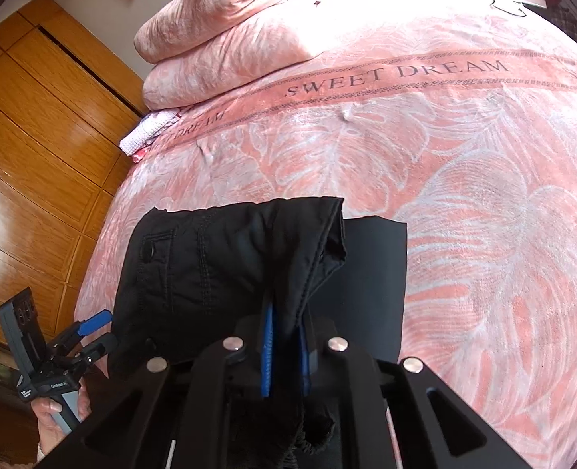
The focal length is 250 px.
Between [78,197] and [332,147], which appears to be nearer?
[332,147]

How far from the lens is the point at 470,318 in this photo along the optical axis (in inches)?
5.60

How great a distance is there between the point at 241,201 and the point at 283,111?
182 millimetres

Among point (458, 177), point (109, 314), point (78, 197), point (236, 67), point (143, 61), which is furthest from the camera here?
point (143, 61)

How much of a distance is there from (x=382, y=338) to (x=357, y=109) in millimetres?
293

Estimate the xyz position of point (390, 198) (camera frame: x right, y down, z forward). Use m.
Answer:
(0.100, -0.035, 0.223)

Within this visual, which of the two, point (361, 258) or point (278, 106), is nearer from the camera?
point (361, 258)

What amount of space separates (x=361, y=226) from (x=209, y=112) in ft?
1.90

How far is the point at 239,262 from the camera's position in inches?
5.94

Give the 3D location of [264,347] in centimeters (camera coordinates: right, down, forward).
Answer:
(-0.8, 3.8, 7.7)

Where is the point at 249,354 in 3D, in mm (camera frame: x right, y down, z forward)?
(-13, 40, 75)

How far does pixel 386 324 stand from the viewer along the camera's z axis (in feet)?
0.46

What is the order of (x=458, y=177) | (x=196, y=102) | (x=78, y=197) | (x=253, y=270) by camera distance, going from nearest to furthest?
(x=253, y=270) < (x=458, y=177) < (x=196, y=102) < (x=78, y=197)

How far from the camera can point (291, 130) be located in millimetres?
344

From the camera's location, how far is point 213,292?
15.7cm

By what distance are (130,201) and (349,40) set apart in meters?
0.72

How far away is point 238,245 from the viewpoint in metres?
0.15

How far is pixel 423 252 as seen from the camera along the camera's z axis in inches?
7.33

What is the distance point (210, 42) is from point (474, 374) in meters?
0.79

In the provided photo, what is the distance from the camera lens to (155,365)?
6.3cm

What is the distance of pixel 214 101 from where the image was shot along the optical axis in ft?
1.98

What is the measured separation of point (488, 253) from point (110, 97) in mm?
2455
